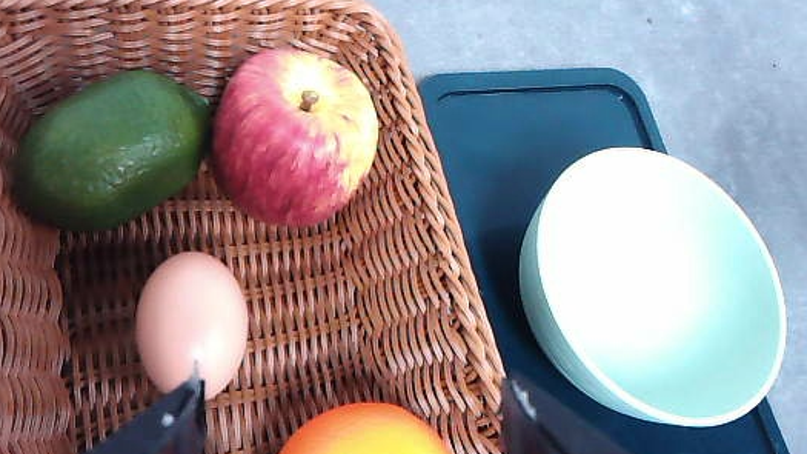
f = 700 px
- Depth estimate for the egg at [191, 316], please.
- 10.6 inches.
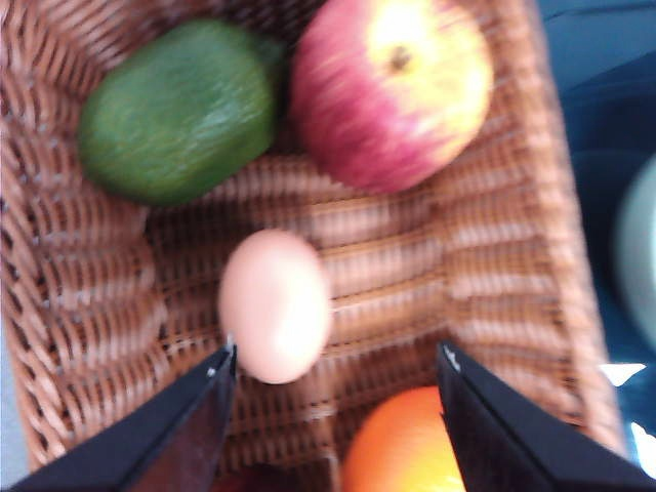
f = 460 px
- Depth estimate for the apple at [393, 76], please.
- 5.8 inches.
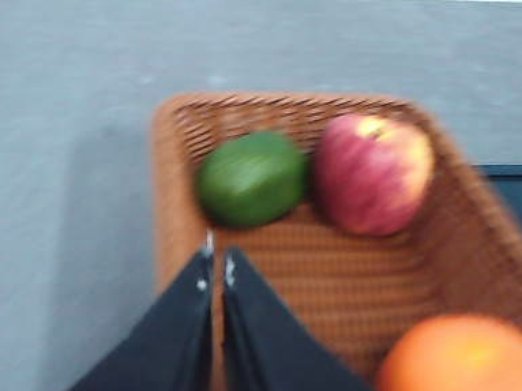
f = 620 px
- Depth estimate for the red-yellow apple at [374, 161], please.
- 14.3 inches.
